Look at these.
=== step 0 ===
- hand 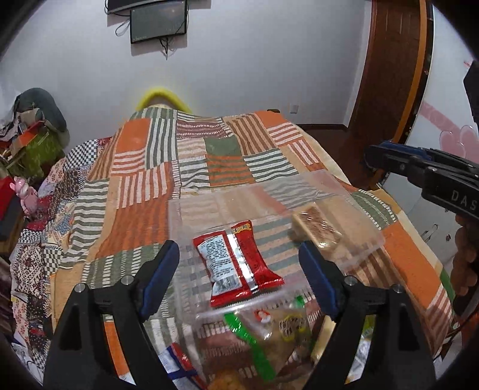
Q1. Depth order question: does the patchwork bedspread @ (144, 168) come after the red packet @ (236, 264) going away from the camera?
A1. yep

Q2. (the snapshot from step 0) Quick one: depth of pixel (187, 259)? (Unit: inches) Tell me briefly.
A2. 10.0 inches.

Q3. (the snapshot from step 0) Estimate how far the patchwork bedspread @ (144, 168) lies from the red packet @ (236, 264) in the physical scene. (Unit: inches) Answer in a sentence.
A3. It's about 16.1 inches.

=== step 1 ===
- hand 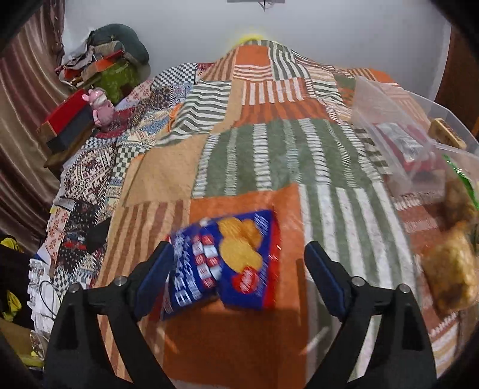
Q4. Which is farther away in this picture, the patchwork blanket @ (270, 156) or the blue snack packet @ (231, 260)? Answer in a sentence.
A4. The patchwork blanket is further away.

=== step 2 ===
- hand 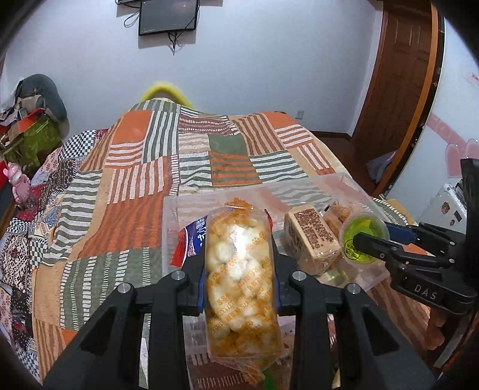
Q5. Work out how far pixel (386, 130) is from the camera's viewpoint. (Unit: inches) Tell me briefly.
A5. Close to 54.7 inches.

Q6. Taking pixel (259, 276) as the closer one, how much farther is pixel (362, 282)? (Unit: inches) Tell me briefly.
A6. Roughly 4.2 inches.

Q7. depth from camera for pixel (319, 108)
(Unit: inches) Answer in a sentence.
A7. It's about 64.8 inches away.

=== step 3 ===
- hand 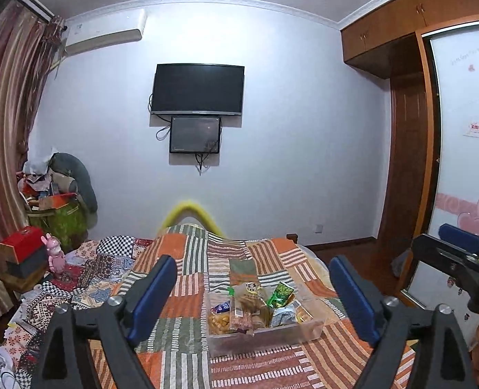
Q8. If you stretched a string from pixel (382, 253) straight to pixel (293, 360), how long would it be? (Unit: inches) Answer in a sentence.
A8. That's roughly 86.6 inches.

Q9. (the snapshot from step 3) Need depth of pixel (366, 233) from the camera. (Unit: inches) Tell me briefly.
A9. Estimated at 85.9 inches.

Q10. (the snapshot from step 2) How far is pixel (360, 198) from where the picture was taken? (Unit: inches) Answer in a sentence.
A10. It's 8.4 inches away.

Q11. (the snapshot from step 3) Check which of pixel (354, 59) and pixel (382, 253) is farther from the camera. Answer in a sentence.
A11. Pixel (382, 253) is further.

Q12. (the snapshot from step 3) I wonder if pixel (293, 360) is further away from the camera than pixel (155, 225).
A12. nope

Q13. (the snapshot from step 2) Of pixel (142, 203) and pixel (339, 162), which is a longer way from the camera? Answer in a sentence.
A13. Pixel (339, 162) sits farther back.

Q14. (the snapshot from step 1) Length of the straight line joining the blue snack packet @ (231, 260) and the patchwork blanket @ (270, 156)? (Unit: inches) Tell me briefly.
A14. Close to 5.1 inches.

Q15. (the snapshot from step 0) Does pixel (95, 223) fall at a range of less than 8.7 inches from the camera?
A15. nope

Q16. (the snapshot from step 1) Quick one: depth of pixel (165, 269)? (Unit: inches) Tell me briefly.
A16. Looks like 3.7 inches.

